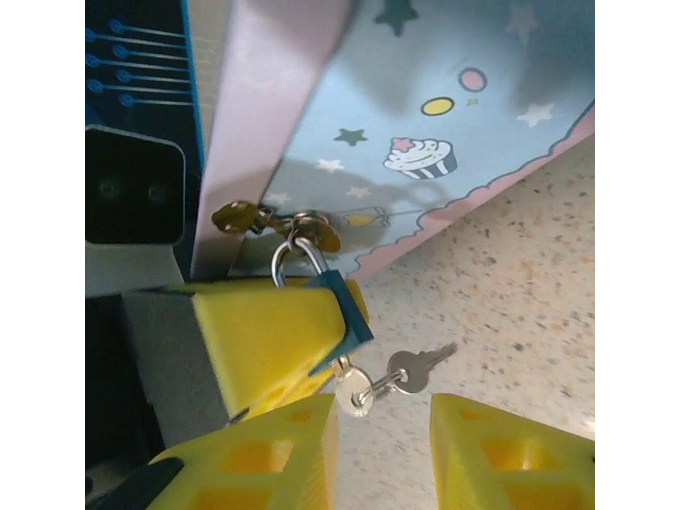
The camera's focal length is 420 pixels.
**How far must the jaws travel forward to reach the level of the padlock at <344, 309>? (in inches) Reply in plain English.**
Projected onto the approach axis, the distance from the fingertips to the padlock at <344, 309> comes to 1.3 inches.

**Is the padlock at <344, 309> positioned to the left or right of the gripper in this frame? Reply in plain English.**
From the hand's current position, the padlock at <344, 309> is to the left.

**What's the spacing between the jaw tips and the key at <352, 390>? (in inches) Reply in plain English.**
Distance from the claw tips to the key at <352, 390> is estimated at 1.2 inches.

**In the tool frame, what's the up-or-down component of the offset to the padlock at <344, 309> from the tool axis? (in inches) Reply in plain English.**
From the hand camera's perspective, the padlock at <344, 309> is offset from the gripper centerline by 0.2 inches up.

